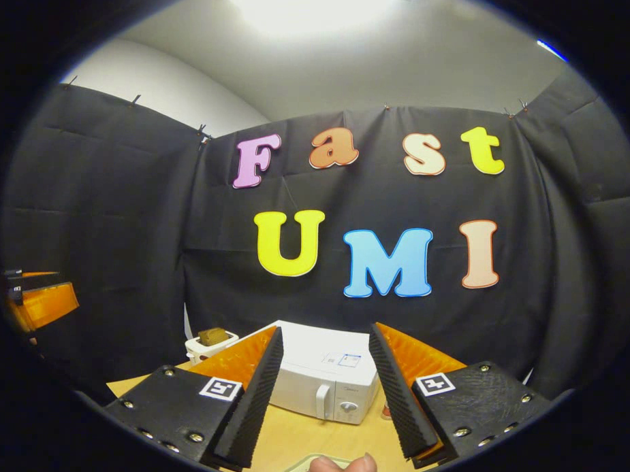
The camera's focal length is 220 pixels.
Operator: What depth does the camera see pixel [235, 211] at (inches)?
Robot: 41.2 inches.
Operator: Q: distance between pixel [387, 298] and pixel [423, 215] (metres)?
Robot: 0.366 metres.
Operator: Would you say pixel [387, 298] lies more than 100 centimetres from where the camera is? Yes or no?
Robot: No.
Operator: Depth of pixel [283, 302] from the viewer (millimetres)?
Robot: 902 millimetres.
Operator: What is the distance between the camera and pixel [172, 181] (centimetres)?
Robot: 110.0 centimetres.
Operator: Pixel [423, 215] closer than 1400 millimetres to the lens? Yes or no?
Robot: Yes.
